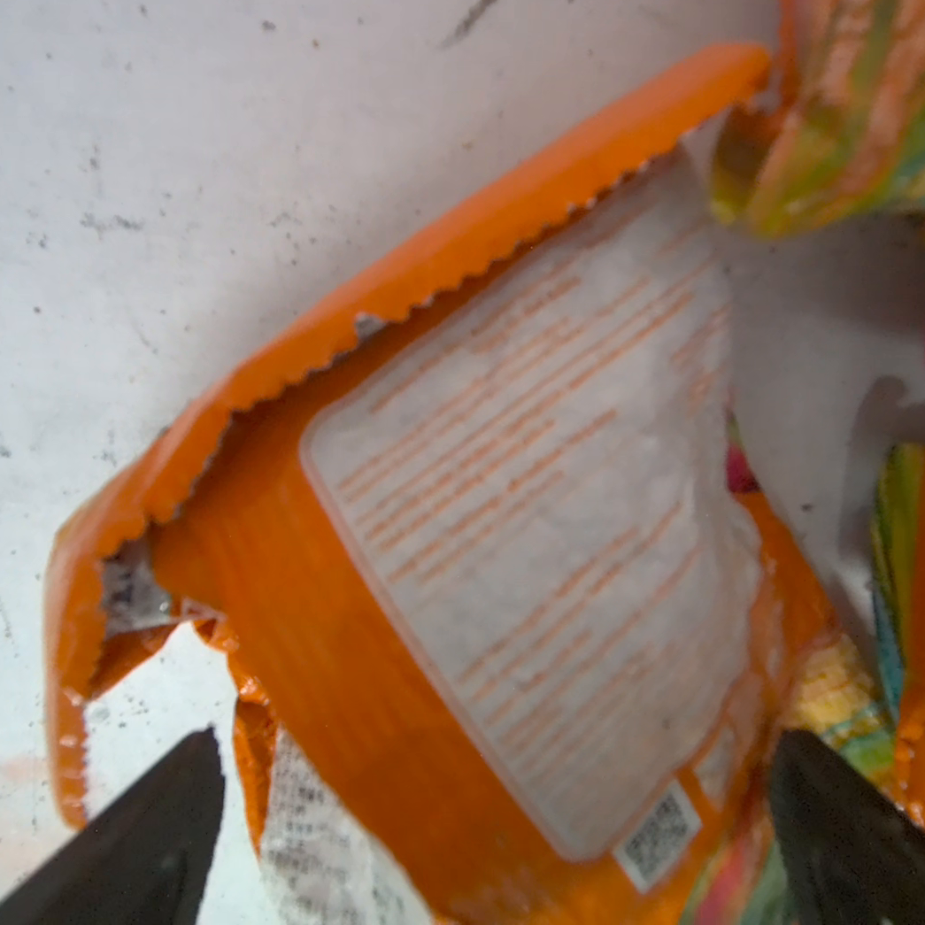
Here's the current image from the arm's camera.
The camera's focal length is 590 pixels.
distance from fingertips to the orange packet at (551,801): 0.029 m.
